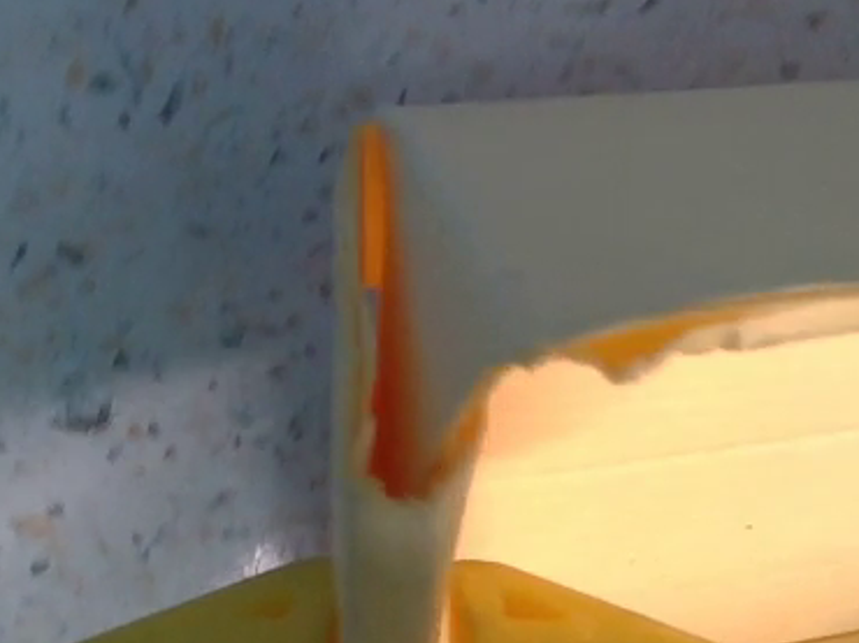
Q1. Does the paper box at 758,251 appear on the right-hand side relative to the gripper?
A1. Yes

